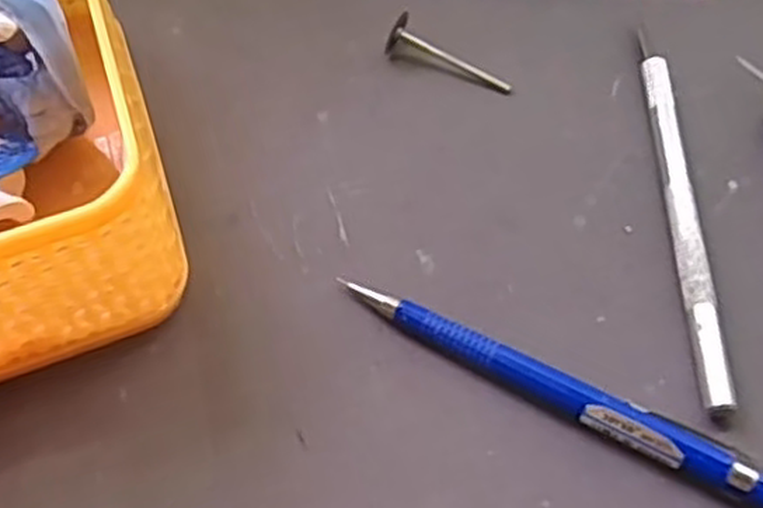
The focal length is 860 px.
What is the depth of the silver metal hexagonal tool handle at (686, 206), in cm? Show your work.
Endpoints: (640, 34), (720, 426)
Real span ≈ 11.7 cm
Apparent span = √((720 - 640)² + (426 - 34)²) = 400 px
Distance from the camera = focal length × real span / apparent span = 860 × 11.7 / 400 = 25.2 cm
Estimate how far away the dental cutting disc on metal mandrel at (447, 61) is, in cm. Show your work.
Endpoints: (397, 17), (508, 95)
Real span ≈ 4.5 cm
Apparent span = √((508 - 397)² + (95 - 17)²) = 136 px
Distance from the camera = focal length × real span / apparent span = 860 × 4.5 / 136 = 28.5 cm
